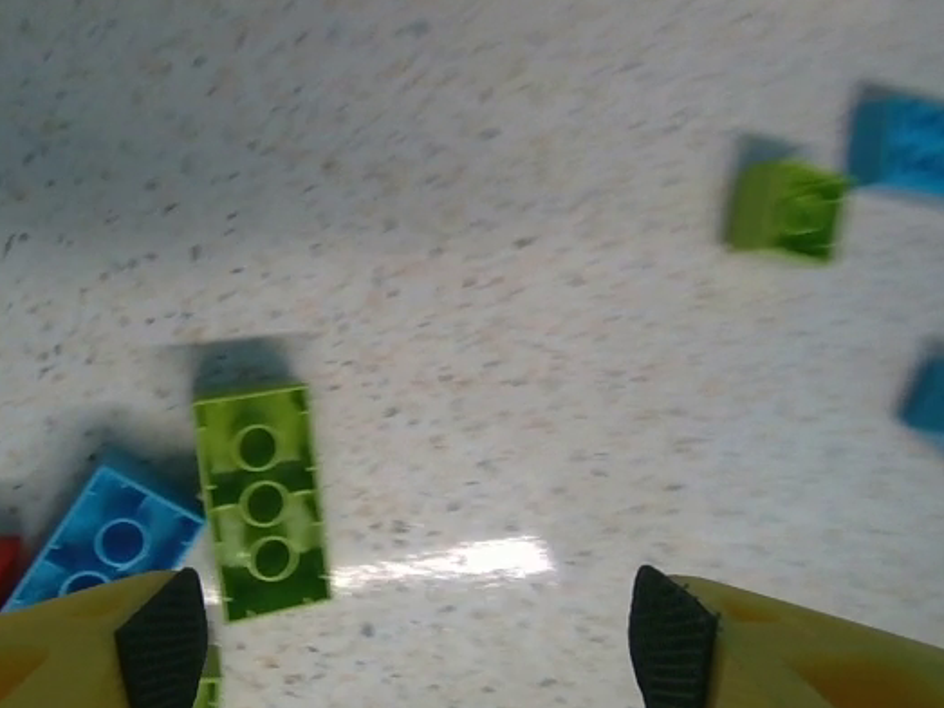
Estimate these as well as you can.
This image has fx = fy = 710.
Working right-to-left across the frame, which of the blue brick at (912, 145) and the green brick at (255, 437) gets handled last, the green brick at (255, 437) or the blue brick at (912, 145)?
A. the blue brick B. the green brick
B

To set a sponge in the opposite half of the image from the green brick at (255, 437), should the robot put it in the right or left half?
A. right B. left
A

